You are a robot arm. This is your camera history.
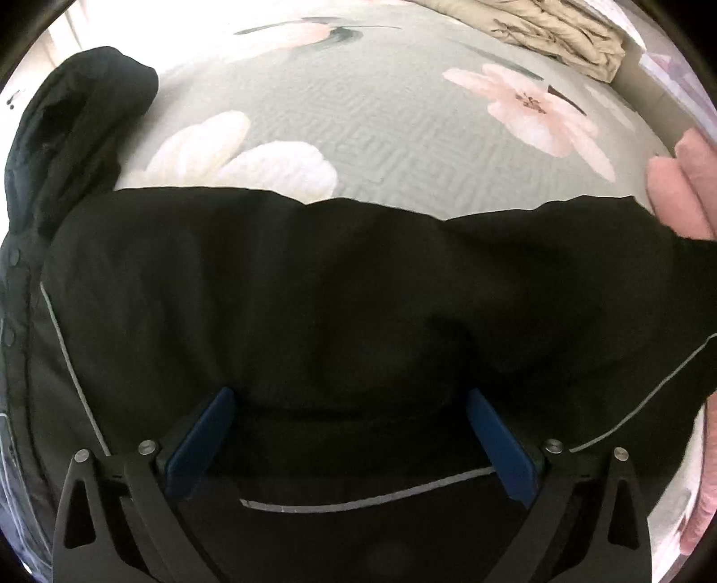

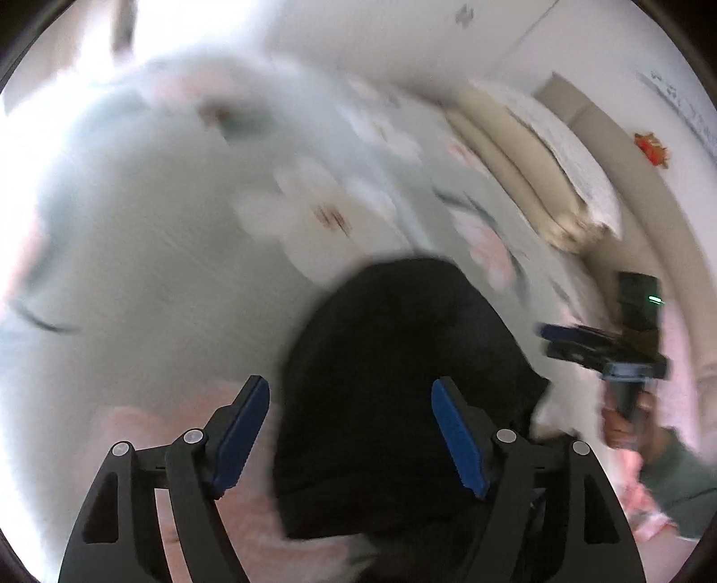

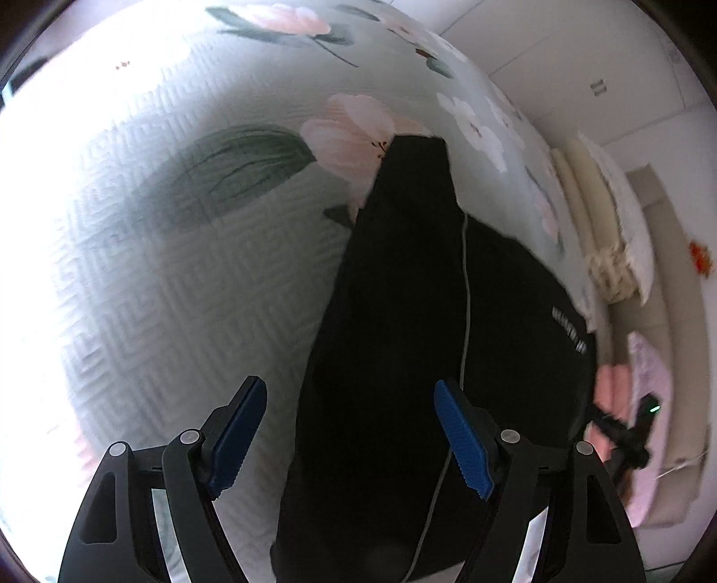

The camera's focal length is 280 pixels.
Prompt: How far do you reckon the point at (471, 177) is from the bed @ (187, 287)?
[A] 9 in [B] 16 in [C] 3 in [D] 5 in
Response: [B]

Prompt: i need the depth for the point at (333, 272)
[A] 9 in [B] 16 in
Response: [A]

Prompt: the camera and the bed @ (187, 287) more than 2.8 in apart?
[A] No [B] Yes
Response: [B]

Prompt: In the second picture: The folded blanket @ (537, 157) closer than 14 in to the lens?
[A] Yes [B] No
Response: [B]

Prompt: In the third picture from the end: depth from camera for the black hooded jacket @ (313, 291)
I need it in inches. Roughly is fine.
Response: 4 in

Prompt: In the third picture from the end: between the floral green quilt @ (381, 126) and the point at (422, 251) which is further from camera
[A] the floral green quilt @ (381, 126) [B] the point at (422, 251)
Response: [A]

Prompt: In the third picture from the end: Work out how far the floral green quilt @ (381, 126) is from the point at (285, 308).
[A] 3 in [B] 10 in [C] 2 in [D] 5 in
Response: [D]

